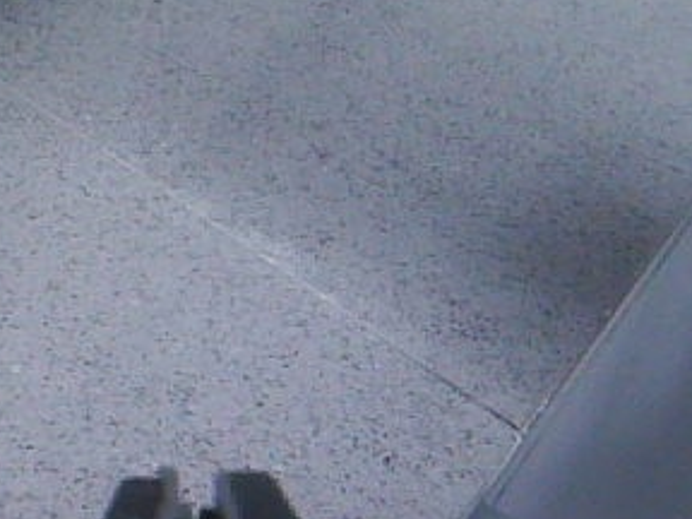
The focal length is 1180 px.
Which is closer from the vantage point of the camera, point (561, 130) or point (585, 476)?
point (561, 130)

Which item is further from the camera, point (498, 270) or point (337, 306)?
point (498, 270)

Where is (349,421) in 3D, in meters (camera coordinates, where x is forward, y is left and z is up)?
(0.423, -0.001, -0.058)

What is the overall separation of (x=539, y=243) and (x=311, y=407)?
0.168 m

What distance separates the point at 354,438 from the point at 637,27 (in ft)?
1.401

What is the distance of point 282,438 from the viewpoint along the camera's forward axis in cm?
40.6

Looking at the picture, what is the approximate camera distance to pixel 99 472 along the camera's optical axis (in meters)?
0.369

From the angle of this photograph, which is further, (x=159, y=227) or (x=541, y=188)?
(x=541, y=188)

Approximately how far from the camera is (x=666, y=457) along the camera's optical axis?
127.5 cm

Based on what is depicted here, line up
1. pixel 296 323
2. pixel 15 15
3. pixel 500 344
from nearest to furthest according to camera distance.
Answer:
pixel 296 323 → pixel 500 344 → pixel 15 15

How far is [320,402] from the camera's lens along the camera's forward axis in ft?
1.394

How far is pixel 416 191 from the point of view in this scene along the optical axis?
1.794 feet

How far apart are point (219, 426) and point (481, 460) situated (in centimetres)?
9.6

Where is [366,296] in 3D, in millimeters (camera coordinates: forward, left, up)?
(478, -8, -15)

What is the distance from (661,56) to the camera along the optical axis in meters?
0.729

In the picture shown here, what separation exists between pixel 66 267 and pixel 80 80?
0.130 metres

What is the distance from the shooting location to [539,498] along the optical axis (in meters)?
1.383

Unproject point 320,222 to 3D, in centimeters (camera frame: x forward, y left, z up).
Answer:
(50.5, 1.1, 1.6)

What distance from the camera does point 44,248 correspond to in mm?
437

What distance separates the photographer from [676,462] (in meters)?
1.274

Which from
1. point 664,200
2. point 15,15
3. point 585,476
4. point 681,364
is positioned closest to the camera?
point 15,15

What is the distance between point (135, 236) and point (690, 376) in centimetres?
86.9

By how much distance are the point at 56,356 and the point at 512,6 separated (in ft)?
1.385
